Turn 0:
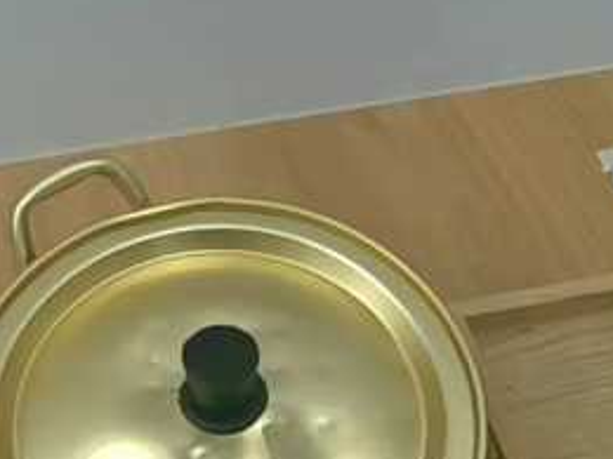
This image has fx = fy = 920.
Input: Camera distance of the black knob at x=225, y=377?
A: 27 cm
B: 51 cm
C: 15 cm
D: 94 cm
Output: A
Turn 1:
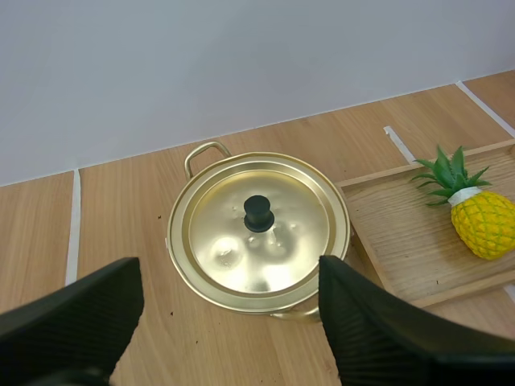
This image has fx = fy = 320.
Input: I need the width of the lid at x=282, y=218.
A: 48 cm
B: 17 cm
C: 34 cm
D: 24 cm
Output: B
